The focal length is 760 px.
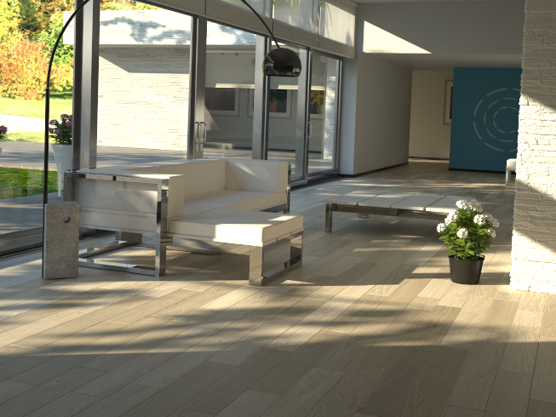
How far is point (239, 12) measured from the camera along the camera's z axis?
8541 mm

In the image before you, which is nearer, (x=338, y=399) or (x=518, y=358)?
(x=338, y=399)

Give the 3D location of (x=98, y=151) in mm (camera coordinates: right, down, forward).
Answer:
(-1514, -479, 6360)

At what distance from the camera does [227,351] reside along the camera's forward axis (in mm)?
3540

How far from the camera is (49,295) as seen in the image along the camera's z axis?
4422 millimetres

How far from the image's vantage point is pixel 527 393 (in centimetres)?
314

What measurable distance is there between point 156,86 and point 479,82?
33.4 ft

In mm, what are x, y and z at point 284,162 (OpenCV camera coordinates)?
(63, -422, 6967)

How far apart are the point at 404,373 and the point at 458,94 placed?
43.6 feet

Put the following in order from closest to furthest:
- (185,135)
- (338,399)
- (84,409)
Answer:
(84,409) → (338,399) → (185,135)

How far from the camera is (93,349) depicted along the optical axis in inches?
138

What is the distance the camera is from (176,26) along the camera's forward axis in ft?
24.2

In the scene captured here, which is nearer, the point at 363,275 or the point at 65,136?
the point at 363,275

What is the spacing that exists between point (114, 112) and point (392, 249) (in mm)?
2659

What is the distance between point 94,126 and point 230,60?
2769mm

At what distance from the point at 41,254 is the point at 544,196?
3.55 metres

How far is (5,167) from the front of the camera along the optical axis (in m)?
5.47

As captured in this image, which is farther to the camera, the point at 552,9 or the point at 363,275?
the point at 363,275

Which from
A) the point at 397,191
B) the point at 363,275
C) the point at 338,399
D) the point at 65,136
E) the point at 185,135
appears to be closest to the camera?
the point at 338,399

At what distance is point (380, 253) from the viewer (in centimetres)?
615

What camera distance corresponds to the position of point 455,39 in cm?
1241

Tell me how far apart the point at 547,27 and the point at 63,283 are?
346 centimetres

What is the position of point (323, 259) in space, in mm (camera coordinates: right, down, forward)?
(343, 388, 5778)
